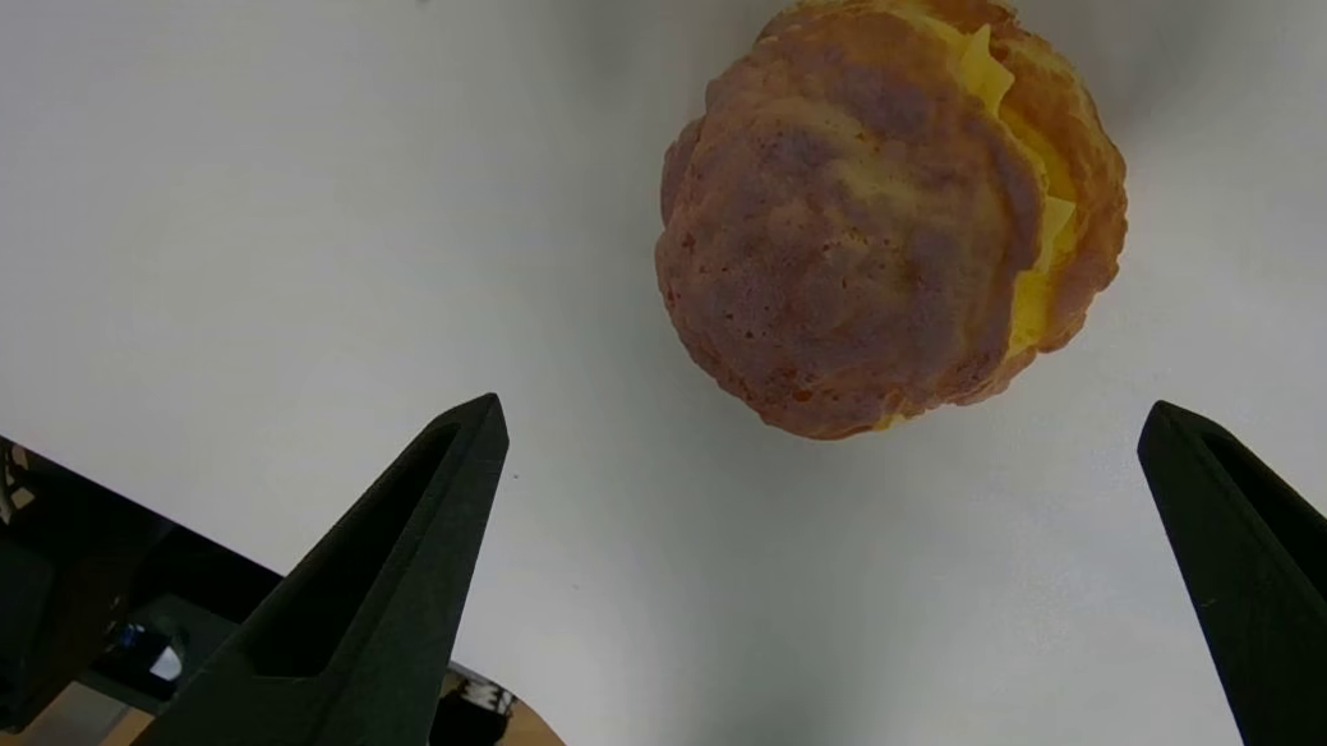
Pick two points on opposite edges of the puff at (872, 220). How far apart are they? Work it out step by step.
Physical size ~ 7.4 cm
Opposite edges: (662, 220), (1127, 220)
Size in the image = 1127 - 662 = 465 px
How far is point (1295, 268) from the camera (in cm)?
16.2
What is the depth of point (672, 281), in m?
0.131
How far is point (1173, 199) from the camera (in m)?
0.158
